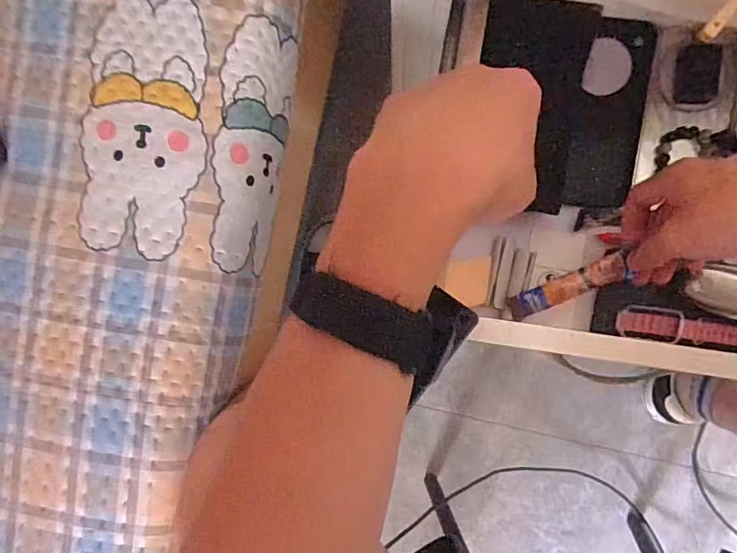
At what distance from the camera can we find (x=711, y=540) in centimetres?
74.0

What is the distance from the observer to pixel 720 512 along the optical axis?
75.0cm

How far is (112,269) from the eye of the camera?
0.354m

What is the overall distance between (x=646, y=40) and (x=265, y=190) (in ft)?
1.172

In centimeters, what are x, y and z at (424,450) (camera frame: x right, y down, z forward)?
(9.2, 28.7, 79.3)

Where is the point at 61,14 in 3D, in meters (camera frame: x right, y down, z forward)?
(-0.211, -0.177, 0.364)

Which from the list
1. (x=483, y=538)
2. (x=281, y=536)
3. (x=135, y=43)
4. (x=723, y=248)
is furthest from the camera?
(x=483, y=538)

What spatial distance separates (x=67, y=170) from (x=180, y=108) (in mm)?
92

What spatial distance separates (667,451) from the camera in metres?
0.767

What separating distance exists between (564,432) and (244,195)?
65.2 centimetres

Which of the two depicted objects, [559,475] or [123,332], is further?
[559,475]

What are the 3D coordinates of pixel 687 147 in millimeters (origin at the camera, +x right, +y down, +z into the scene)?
(286, -113, 468)

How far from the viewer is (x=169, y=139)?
1.161 ft

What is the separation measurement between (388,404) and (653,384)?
68.8cm

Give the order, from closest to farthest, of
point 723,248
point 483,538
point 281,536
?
point 281,536 → point 723,248 → point 483,538

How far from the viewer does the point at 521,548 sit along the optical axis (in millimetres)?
770

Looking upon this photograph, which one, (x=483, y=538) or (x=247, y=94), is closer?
(x=247, y=94)

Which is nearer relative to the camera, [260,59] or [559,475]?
[260,59]

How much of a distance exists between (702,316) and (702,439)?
0.461m

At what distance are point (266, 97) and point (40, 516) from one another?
13.63 inches

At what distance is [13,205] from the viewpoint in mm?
360

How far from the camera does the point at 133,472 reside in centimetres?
34.4

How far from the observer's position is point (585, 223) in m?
0.464
